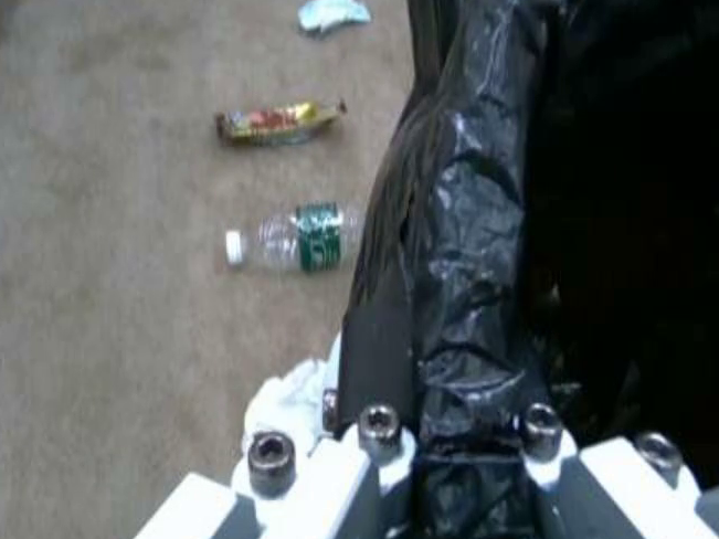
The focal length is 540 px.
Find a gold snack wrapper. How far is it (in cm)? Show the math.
Pixel: (282, 124)
Opposite edges: (217, 133), (339, 116)
Size in the image = √((339 - 217)² + (133 - 116)²) = 123 px
True size ≈ 18.7 cm
Distance = focal length × true size / size in the image = 540 × 18.7 / 123 = 82.1 cm
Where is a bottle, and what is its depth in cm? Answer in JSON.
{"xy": [315, 238], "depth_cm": 68.2}
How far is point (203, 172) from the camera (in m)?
0.775
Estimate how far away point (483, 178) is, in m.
0.114
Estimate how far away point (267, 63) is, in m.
0.926
